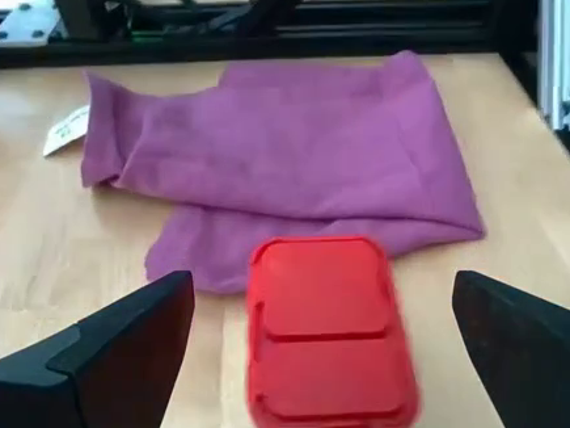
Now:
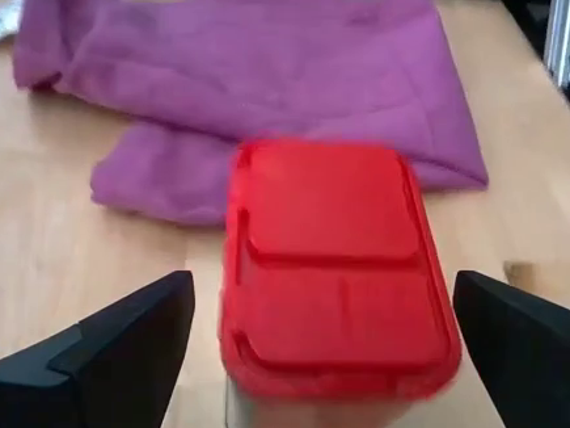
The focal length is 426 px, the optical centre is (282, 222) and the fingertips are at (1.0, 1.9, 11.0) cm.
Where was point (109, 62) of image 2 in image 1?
[154, 161]
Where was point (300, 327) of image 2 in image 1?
[301, 388]
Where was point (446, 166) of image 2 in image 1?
[444, 222]
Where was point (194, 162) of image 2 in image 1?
[226, 238]
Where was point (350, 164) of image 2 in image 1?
[336, 258]
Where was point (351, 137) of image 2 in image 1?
[357, 204]
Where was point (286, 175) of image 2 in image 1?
[290, 272]
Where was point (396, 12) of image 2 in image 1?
[394, 81]
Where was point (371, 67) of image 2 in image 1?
[373, 137]
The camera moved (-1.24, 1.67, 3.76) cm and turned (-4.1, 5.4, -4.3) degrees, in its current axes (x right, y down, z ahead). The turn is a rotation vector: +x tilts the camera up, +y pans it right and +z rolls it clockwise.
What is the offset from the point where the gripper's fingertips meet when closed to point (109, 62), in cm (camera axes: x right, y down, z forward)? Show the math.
In image 1: (154, 161)
Lens distortion: small
With the camera's turn undone = (154, 161) rotated by (4.1, -5.4, 4.3) degrees = (113, 115)
Parallax in y = 115 - 62 = 53 px
Pixels from centre = 115 - 222 = -107 px
Depth = (focal length * move down - pixels from centre * move ahead) / parallax = (426 * 1.67 - (-107) * 3.76) / 53 = (711.42 - (-402.32)) / 53 = 1113.74 / 53 = 21.0 cm
Right of the camera = (x - centre x) * depth / focal length = (109 - 282) * 21.0 / 426 = -8.5 cm
Down from the camera = (y - centre y) * depth / focal length = (62 - 222) * 21.0 / 426 = -7.9 cm
From the fingertips = (right, down, depth) - fingertips = (-8.5, -7.9, 21.0) - (1.0, 1.9, 11.0) = (-9.5, -9.8, 10.0) cm
Between the fingers? no
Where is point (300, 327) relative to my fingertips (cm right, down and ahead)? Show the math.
In image 1: (301, 388)
Lens distortion: small
With the camera's turn undone = (301, 388) rotated by (4.1, -5.4, 4.3) degrees = (250, 353)
Parallax in x = 250 - 300 = -50 px
Pixels from centre = 250 - 282 = -32 px
Depth = (focal length * move right - pixels from centre * move ahead) / parallax = (426 * (-1.24) - (-32) * 3.76) / (-50) = (-528.24 - (-120.32)) / (-50) = -407.92 / (-50) = 8.2 cm
Right of the camera = (x - centre x) * depth / focal length = (300 - 282) * 8.2 / 426 = 0.3 cm
Down from the camera = (y - centre y) * depth / focal length = (327 - 222) * 8.2 / 426 = 2.0 cm
From the fingertips = (right, down, depth) - fingertips = (0.3, 2.0, 8.2) - (1.0, 1.9, 11.0) = (-0.7, 0.1, -2.8) cm
Between the fingers? maybe
